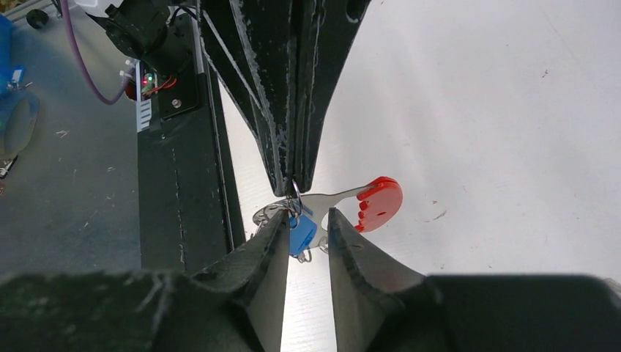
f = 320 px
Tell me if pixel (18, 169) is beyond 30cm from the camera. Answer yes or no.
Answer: Yes.
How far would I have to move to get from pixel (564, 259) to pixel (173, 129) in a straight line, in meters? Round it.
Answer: Approx. 0.52m.
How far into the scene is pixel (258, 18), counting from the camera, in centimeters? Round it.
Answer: Approx. 9cm.
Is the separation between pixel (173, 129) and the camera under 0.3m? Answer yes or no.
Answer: No.
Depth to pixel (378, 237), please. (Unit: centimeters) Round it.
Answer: Approx. 37cm.
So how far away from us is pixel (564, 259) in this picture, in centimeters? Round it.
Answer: Approx. 32cm.
